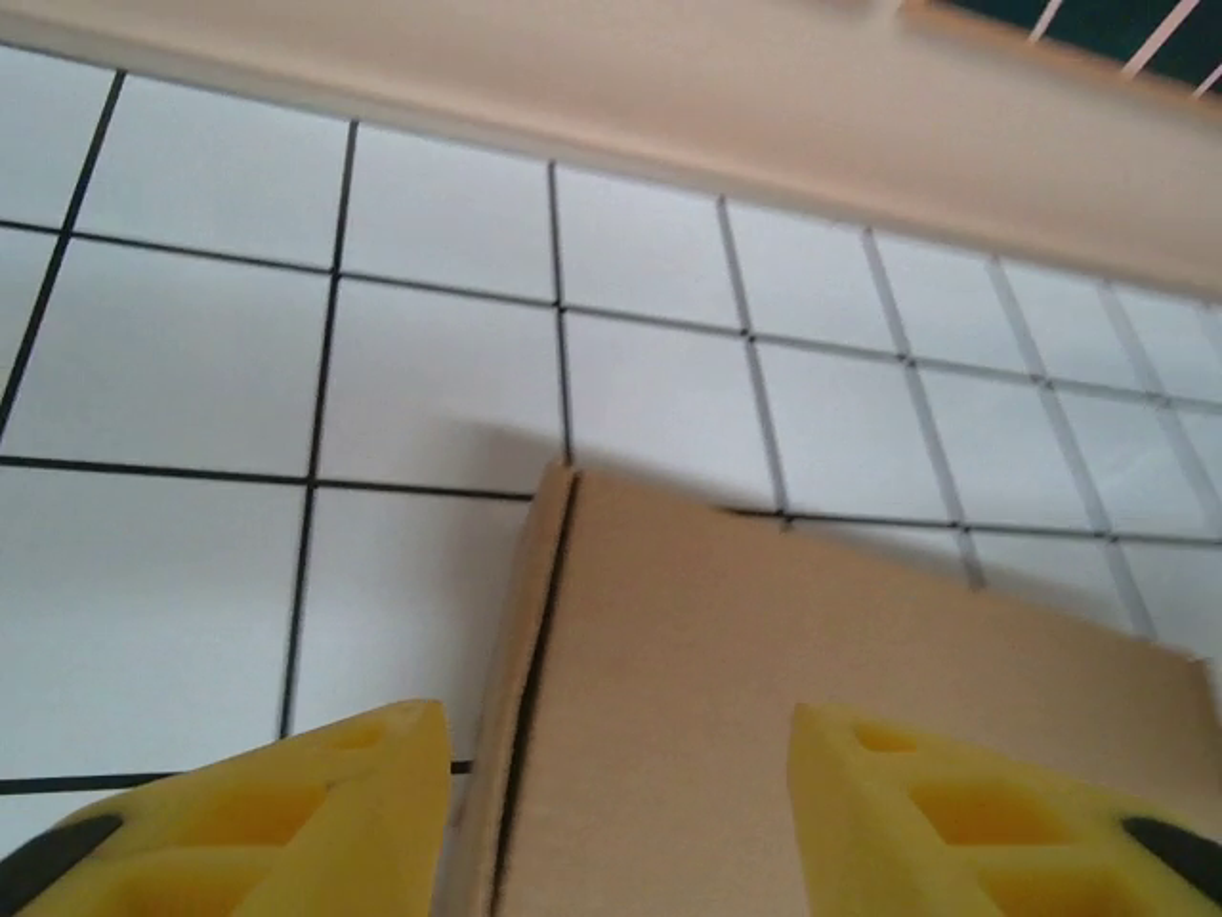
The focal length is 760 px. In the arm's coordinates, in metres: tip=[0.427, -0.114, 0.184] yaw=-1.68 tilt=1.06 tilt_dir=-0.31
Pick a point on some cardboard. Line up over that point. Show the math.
Cardboard: at (673, 625)
Where the gripper would land: (422, 852)
Gap right in the picture ≈ 0.064 m
Gap up in the picture ≈ 0.064 m
Picture right, in the arm's axes = (cos(yaw), sin(yaw)) = (cos(-1.68), sin(-1.68)) = (-0.109, -0.994)
Picture up, in the arm's axes = (-sin(yaw), cos(yaw)) = (0.994, -0.109)
Move = gap right * picture right + gap up * picture up = 0.064 * (-0.109, -0.994) + 0.064 * (0.994, -0.109) = (0.057, -0.071) m
Target = tip + move = (0.427, -0.114) + (0.057, -0.071) = (0.484, -0.185) m
Distance to move = sqrt(0.057^2 + (-0.071)^2) = 0.091 m
Lined up to begin with (within 0.02 m)? 0.091 >= 0.02, so no
